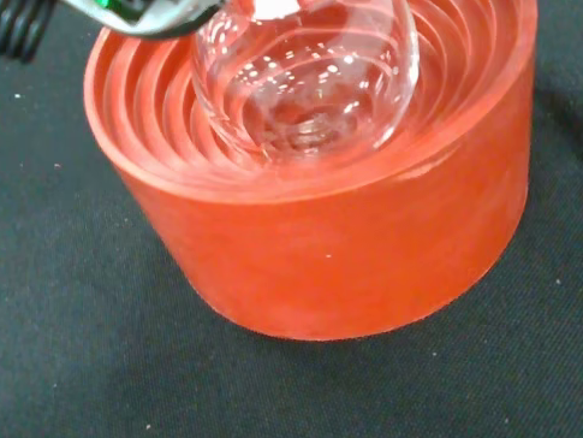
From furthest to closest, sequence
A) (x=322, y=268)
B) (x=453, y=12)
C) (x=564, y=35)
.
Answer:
(x=564, y=35) → (x=453, y=12) → (x=322, y=268)

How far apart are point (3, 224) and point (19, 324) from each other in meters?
0.038

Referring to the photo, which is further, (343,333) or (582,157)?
(582,157)

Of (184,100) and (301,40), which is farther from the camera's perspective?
(184,100)

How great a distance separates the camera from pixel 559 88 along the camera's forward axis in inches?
7.75

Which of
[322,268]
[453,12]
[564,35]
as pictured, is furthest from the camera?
[564,35]

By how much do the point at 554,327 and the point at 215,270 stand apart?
0.072 metres

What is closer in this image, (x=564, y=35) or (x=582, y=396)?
(x=582, y=396)

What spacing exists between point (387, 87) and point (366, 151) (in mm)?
14

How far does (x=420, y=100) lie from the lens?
0.516ft

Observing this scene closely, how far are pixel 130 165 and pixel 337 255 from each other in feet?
0.142

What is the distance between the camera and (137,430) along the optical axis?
6.31 inches

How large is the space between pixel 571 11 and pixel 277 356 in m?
0.133

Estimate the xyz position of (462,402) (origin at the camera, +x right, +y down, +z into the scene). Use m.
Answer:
(0.034, 0.037, 0.149)

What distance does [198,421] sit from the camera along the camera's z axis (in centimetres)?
15.8

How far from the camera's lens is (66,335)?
0.181 meters

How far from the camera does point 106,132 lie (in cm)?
14.7

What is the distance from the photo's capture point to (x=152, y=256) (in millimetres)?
191

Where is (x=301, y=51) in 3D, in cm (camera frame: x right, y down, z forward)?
(0.2, -3.4, 14.8)

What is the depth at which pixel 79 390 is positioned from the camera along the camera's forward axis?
17.0 centimetres

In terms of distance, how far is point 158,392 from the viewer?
0.165 m

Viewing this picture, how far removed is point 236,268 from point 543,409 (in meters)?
0.066

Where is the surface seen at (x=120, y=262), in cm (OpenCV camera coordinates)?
(-4.5, 1.2, 19.2)
